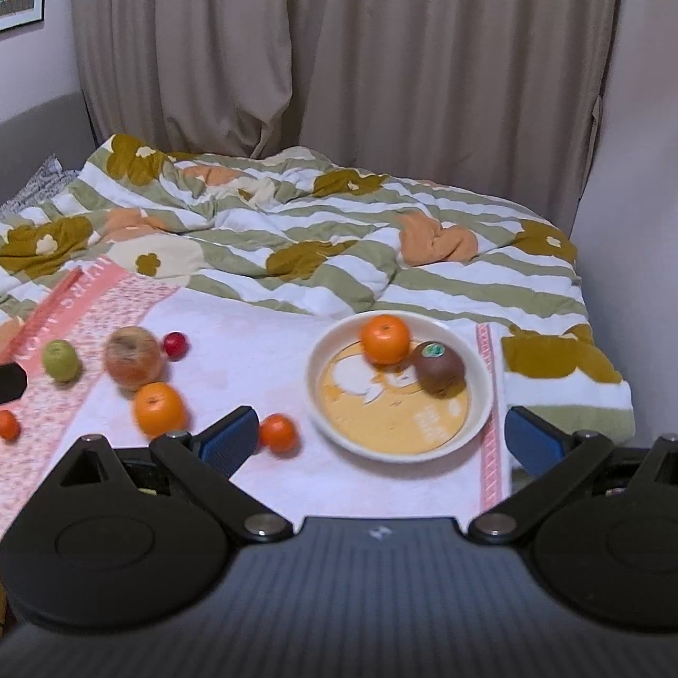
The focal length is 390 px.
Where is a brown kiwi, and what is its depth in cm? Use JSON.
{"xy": [438, 367], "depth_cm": 40.2}
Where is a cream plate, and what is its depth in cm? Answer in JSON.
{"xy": [469, 421], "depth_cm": 39.0}
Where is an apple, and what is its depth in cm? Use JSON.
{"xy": [132, 356], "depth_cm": 35.6}
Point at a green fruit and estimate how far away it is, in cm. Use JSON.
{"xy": [61, 361], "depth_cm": 35.3}
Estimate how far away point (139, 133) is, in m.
1.344
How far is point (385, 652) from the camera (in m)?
0.033
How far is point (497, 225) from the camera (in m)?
1.093
